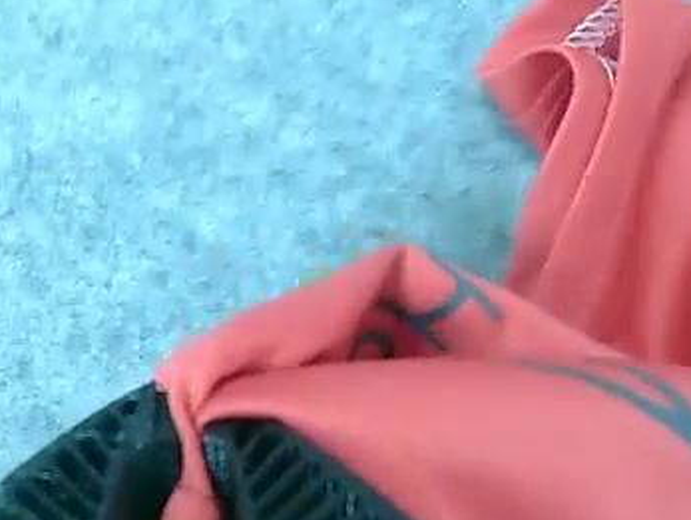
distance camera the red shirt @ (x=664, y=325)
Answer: 7.0in
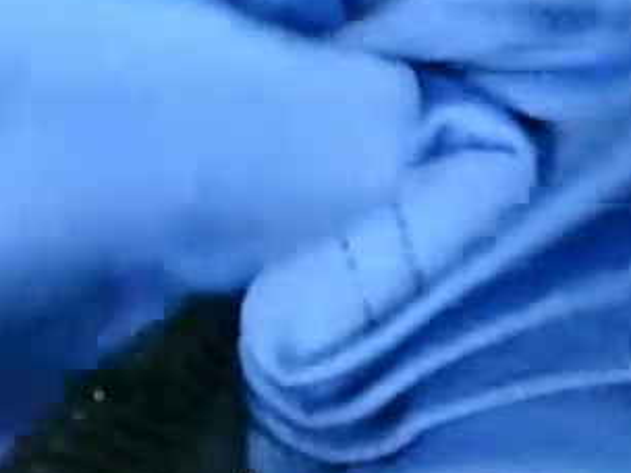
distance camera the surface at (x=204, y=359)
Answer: 4.3in
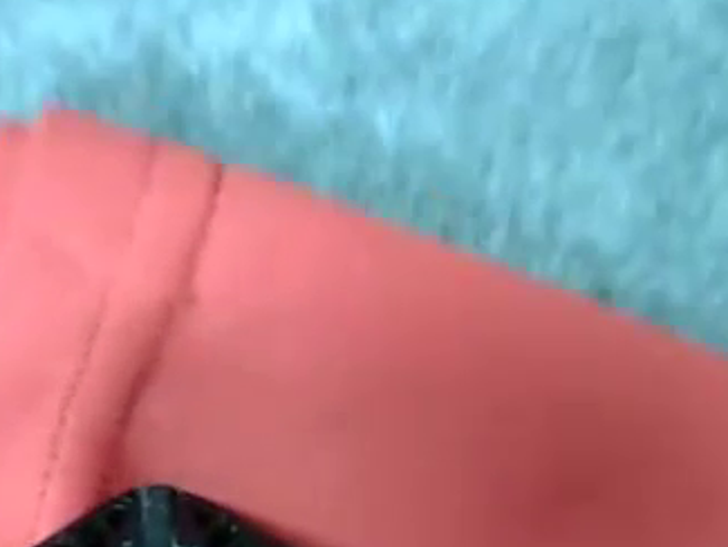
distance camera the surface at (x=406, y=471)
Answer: 5.0in
